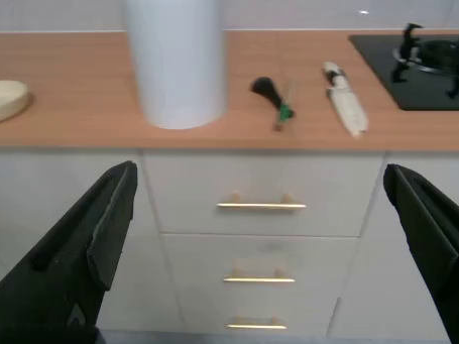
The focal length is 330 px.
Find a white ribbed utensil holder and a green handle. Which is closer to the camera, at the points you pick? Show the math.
White ribbed utensil holder: at (174, 61), depth ≈ 44.2 cm
Green handle: at (272, 98), depth ≈ 56.2 cm
Compare the depths: 44.2 < 56.2
Closer: white ribbed utensil holder
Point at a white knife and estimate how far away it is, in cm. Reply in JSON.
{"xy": [344, 95], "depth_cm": 56.1}
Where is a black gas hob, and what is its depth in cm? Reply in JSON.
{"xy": [458, 66], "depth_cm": 65.8}
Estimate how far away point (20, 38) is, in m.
0.916
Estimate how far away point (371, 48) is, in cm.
75.4
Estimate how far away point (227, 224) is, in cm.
62.5
